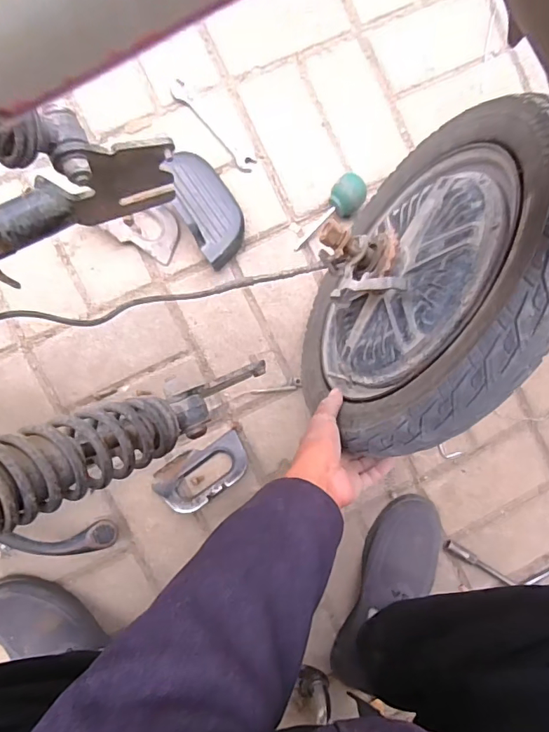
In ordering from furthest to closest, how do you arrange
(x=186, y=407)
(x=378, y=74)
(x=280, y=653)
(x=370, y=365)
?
(x=378, y=74) → (x=370, y=365) → (x=186, y=407) → (x=280, y=653)

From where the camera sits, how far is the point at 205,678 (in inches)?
9.28

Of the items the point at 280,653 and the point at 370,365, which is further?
the point at 370,365

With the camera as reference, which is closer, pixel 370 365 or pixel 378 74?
pixel 370 365

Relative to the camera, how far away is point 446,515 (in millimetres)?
648

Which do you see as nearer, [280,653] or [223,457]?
[280,653]

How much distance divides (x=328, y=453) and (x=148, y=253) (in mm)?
407

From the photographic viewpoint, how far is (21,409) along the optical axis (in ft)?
2.080

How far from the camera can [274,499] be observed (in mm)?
362

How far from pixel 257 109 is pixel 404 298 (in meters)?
0.416

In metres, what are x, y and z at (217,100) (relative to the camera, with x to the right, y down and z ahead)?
(-0.075, -0.346, 0.732)

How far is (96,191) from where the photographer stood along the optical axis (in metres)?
0.410

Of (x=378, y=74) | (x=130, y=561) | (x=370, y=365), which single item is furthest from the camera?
(x=378, y=74)

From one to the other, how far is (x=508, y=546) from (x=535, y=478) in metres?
0.110

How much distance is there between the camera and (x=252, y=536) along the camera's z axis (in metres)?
0.321

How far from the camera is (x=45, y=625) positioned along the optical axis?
0.532 m

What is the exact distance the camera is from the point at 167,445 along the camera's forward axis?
1.014ft

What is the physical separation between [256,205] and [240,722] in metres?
0.628

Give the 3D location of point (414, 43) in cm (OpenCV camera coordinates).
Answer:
(20.5, -44.5, 77.9)

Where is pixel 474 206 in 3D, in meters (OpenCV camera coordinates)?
(0.177, -0.132, 0.442)

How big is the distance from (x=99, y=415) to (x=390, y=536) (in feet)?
1.505

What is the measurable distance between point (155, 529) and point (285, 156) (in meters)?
0.553

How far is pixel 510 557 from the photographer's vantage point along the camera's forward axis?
648mm
